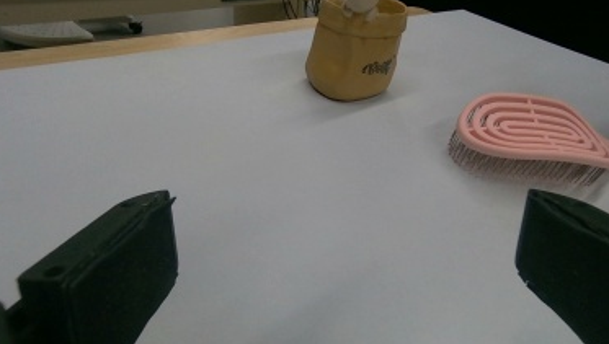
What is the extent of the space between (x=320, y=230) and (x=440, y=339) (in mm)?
82

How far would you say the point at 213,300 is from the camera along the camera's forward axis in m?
0.164

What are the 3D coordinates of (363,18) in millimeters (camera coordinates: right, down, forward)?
(46, -121, 281)

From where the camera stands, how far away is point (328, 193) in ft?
0.756

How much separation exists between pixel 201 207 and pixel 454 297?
14.7cm

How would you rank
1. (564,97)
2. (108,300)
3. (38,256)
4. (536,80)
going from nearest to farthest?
(108,300)
(38,256)
(564,97)
(536,80)

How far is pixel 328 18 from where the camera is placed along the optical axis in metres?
0.296

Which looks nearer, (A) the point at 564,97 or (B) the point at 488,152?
(B) the point at 488,152

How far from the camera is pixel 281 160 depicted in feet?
0.825

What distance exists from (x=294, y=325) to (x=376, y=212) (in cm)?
9.1

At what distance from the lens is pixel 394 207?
0.742 feet

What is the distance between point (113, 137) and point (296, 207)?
0.467 feet

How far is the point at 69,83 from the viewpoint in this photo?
0.303 m

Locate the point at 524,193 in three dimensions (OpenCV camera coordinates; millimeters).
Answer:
(160, 15, 253)

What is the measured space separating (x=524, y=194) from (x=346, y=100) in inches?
6.40

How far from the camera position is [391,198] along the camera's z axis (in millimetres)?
233

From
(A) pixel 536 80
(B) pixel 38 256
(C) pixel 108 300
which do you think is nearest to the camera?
(C) pixel 108 300

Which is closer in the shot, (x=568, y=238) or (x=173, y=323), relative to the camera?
(x=568, y=238)

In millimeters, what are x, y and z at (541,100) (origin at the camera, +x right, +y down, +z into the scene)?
(188, -57, 278)

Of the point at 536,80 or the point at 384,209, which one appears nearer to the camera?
the point at 384,209

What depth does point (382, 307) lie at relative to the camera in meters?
0.171

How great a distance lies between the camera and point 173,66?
1.148ft

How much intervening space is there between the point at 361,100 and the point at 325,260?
0.630ft
